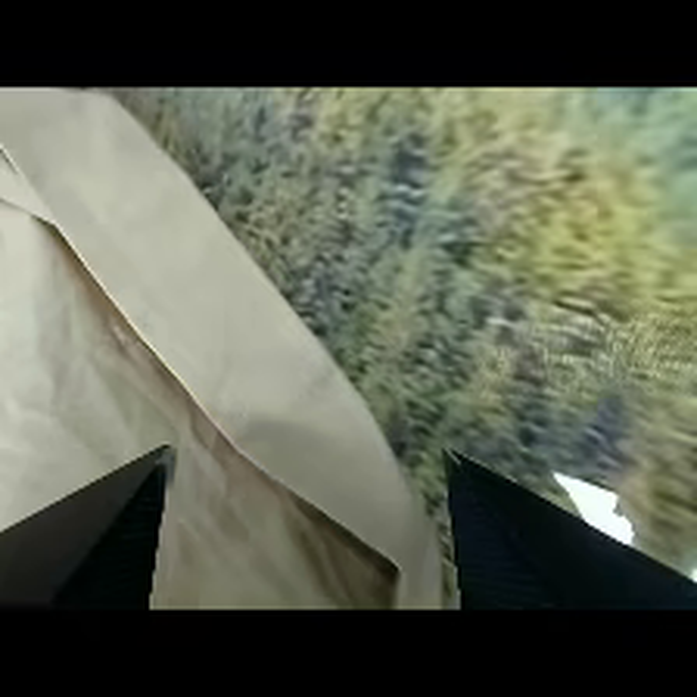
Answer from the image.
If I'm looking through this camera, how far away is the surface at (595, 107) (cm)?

15.5 cm

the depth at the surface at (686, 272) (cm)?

15.5 cm

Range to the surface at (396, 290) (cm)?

19.5 cm

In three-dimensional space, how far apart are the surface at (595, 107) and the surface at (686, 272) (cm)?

4.1 cm

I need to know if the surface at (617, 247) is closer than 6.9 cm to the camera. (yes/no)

no

